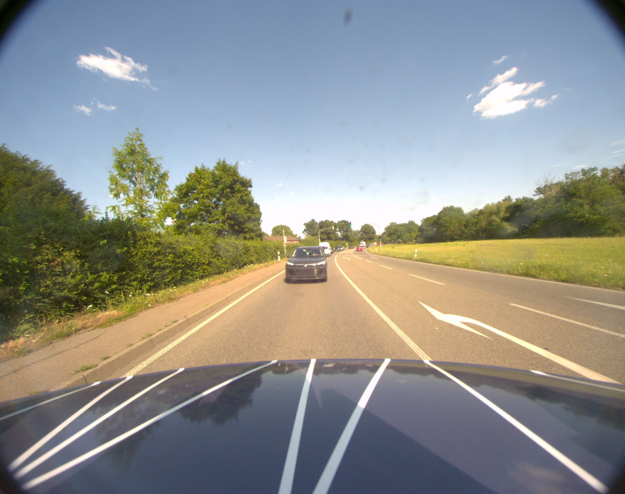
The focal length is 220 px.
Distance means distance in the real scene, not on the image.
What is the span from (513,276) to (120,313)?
14258mm

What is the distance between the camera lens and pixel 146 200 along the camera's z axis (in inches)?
533

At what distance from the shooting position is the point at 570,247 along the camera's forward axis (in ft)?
57.4

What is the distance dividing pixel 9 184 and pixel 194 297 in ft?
34.8

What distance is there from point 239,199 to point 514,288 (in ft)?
66.4

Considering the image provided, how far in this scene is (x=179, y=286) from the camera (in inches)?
333

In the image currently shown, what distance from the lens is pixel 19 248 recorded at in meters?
4.09

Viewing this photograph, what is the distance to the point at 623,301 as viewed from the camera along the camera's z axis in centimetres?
564

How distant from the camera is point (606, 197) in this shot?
40840 mm

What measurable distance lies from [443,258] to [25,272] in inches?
866

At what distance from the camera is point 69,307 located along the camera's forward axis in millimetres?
4840

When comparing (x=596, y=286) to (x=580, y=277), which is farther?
(x=580, y=277)

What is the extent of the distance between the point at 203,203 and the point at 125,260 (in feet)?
47.9

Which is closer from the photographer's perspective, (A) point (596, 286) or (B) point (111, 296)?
(B) point (111, 296)

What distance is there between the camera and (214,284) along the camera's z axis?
31.5 ft

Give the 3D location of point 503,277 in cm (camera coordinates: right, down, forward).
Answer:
(854, 128, 986)

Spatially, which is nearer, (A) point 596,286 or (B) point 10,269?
(B) point 10,269

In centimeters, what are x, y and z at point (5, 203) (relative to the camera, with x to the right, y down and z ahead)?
(-1339, -199, 955)

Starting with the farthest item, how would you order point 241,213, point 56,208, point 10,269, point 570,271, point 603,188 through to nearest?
point 603,188 → point 241,213 → point 56,208 → point 570,271 → point 10,269

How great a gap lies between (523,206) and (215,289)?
84716 millimetres

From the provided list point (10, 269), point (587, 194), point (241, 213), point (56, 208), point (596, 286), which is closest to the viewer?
point (10, 269)

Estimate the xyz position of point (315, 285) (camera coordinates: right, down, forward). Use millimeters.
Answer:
(101, 1584, 9640)

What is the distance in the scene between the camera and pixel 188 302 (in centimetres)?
667
